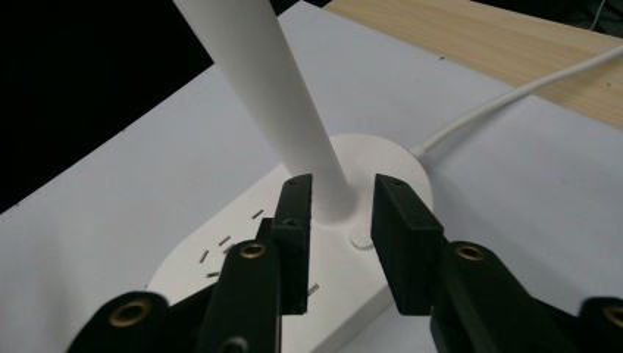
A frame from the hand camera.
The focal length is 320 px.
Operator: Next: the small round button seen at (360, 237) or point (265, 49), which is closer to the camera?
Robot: Point (265, 49)
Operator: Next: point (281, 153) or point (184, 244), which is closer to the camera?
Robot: Point (281, 153)
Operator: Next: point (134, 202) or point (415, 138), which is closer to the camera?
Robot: Point (415, 138)
